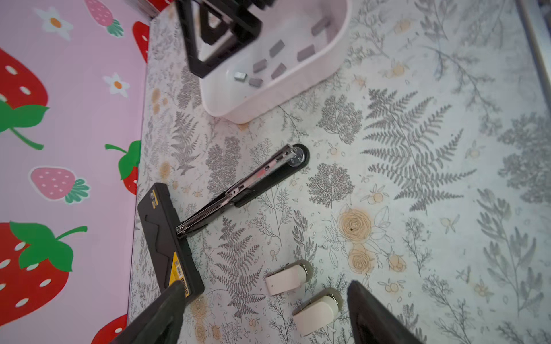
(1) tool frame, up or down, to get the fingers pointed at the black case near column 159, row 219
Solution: down
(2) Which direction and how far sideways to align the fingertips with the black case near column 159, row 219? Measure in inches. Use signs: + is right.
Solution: -8.9
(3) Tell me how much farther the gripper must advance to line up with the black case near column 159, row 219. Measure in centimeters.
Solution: 27.6
